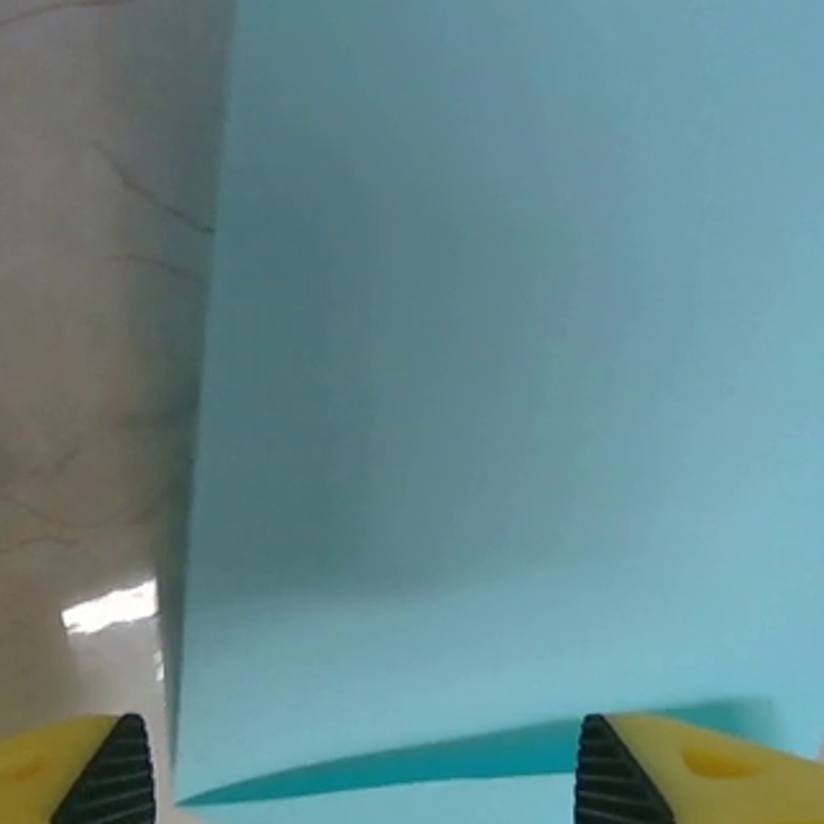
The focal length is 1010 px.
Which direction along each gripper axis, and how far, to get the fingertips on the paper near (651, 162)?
right: 3.0 centimetres, up: 4.8 centimetres, forward: 3.5 centimetres
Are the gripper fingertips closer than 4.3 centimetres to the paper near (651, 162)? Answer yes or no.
no
